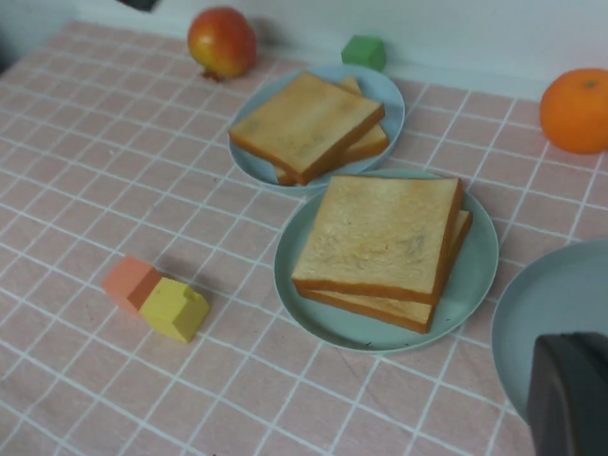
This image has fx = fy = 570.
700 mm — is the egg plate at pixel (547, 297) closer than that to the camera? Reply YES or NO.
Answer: YES
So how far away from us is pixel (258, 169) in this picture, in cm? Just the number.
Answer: 58.2
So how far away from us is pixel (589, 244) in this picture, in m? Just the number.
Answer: 0.420
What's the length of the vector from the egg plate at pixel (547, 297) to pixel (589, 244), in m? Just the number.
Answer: 0.053
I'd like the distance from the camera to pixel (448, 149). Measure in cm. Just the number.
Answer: 54.6
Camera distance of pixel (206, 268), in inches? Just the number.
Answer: 20.9
